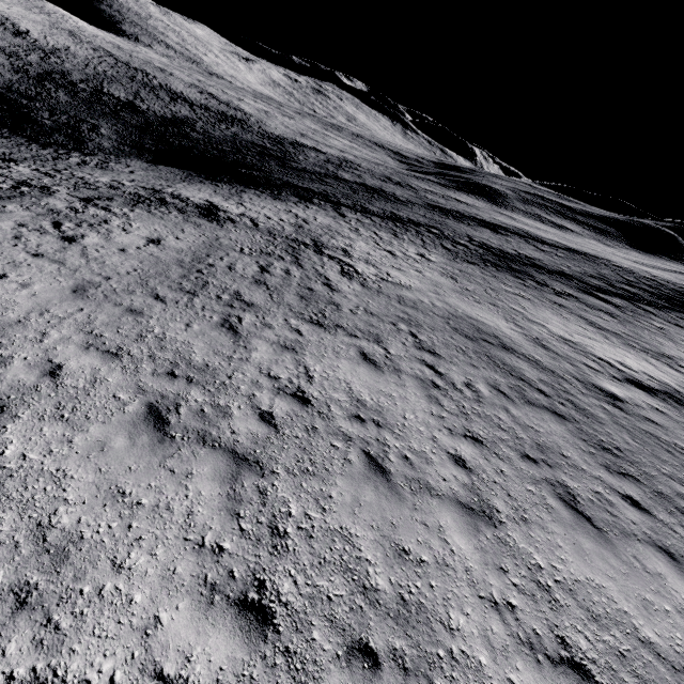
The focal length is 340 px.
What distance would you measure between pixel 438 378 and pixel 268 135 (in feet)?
263

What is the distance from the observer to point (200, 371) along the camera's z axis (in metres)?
7.61

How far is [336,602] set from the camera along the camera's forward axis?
429 cm

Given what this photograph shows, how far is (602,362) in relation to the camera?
15758mm

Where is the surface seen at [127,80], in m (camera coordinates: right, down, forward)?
(-45.11, -55.01, 72.00)

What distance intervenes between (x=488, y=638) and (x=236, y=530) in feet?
11.7

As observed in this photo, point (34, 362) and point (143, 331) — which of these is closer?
point (34, 362)

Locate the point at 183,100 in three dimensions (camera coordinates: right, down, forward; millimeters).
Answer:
(-34776, -52808, 74938)

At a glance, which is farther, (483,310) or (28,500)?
(483,310)

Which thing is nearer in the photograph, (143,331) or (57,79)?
(143,331)

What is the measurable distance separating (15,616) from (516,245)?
142 ft

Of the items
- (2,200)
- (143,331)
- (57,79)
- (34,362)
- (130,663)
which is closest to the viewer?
(130,663)

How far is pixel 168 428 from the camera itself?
600cm

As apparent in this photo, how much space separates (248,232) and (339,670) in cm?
2027

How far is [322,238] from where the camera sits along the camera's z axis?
76.2ft

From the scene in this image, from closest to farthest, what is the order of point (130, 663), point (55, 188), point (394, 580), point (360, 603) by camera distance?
point (130, 663)
point (360, 603)
point (394, 580)
point (55, 188)

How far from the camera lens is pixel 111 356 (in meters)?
7.28

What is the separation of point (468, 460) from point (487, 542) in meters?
1.88

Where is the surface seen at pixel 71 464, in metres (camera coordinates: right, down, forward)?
(-3.92, 1.77, 4.95)

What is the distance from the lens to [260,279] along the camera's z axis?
13.8m

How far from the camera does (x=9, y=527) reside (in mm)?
4062

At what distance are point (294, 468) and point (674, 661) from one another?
19.8 feet

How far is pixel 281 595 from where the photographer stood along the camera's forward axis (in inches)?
165
